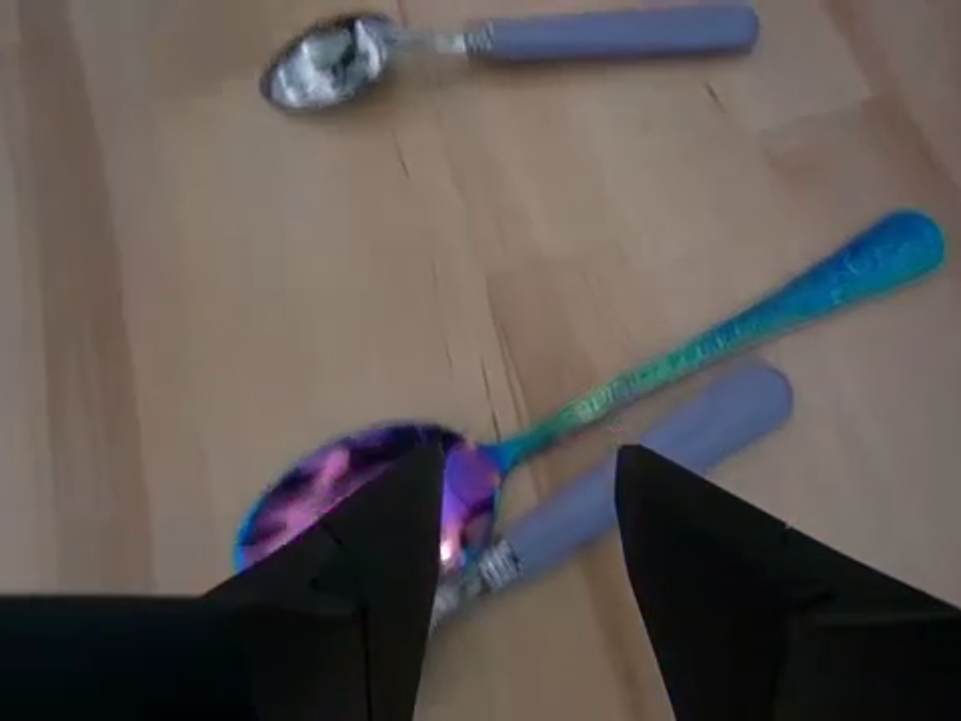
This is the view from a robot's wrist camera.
[request] Suppose a coordinate system puts the iridescent purple-blue spoon at pixel x=325, y=477 at a higher x than the teal handle at pixel x=779, y=301. Toward which image side, left or right, does x increase?
[reply] left
[request] If you widened the canvas to add room next to the iridescent purple-blue spoon at pixel x=325, y=477 on the side away from the teal handle at pixel x=779, y=301, which edge would you extend, left or right?
[reply] left
